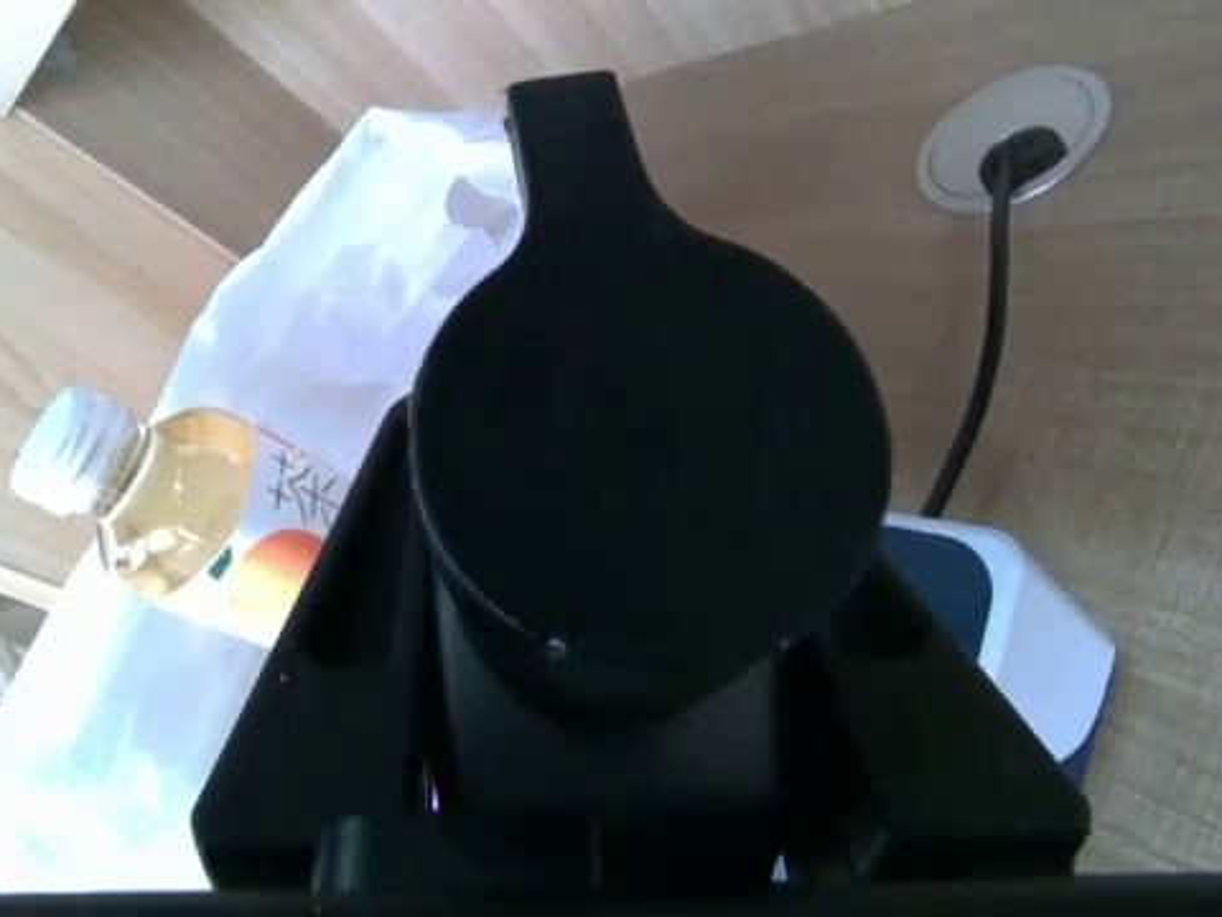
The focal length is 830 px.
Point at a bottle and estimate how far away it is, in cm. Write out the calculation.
Position in the image: (212, 505)
Edges: (128, 585), (214, 411)
Span in the image = √((214 - 128)² + (585 - 411)²) = 194 px
True span ≈ 6.3 cm
Depth = focal length × true span / span in the image = 830 × 6.3 / 194 = 27.0 cm
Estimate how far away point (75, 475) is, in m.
0.249
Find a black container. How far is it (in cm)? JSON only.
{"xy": [647, 492], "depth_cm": 5.7}
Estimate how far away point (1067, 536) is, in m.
0.201
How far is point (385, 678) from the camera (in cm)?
7.9
